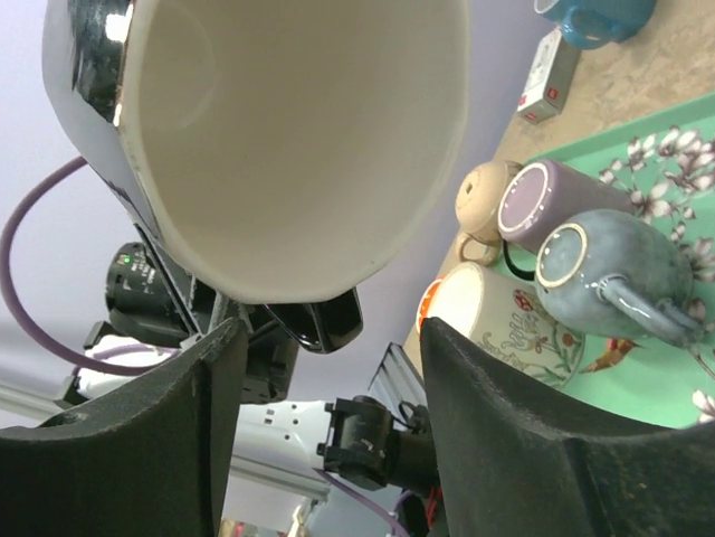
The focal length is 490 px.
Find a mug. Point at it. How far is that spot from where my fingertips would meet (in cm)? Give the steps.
Where the fingertips would meet: at (333, 326), depth ~ 15.0 cm
Mug: at (613, 271), depth ~ 33.2 cm
Forward = object depth - fingertip depth = 33.2 - 15.0 = 18.2 cm
Right of the fingertips ~ 19.1 cm
Down from the fingertips ~ -1.9 cm
Total distance = sqrt(forward**2 + right**2 + down**2) = sqrt(18.2**2 + 19.1**2 + (-1.9)**2) = 26.5 cm
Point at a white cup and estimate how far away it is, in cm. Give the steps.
Pixel: (485, 302)
Edge pixels: (439, 284), (581, 355)
Apparent span = sqrt((581 - 439)**2 + (355 - 284)**2) = 159 px
Real span ~ 14.2 cm
Distance from the camera = focal length * real span / apparent span = 490 * 14.2 / 159 = 43.8 cm
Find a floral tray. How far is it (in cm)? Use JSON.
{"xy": [703, 161], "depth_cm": 38.5}
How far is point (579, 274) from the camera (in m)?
0.346
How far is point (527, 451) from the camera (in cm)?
6.5
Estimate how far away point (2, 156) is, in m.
0.700
